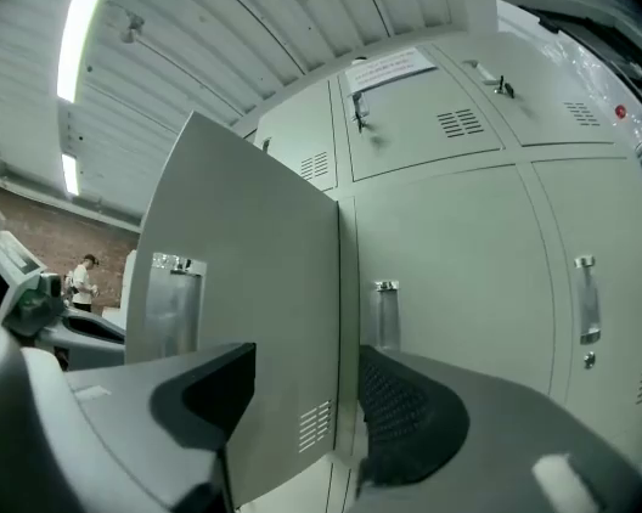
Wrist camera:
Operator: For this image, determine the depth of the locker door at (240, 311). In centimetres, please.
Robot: The camera is 15.1 centimetres from the locker door at (240, 311).
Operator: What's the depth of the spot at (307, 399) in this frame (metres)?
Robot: I'd estimate 0.195 metres.
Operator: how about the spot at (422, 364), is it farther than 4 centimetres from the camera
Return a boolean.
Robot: True
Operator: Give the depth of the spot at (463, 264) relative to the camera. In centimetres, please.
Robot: 20.3 centimetres, roughly.
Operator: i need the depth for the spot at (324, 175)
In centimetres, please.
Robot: 34.7 centimetres, roughly.
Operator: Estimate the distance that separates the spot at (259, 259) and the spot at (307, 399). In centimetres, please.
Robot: My estimate is 18.3 centimetres.
